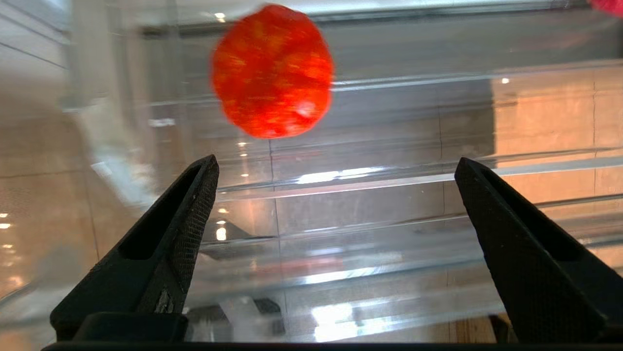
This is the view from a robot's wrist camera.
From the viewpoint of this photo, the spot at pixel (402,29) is 31.6 cm away.
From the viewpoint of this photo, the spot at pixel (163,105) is 29.8 cm away.
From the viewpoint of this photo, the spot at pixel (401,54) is 31.6 cm away.
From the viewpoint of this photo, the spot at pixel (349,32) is 31.3 cm away.
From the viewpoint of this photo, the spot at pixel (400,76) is 31.5 cm away.
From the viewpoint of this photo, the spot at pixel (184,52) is 29.8 cm away.
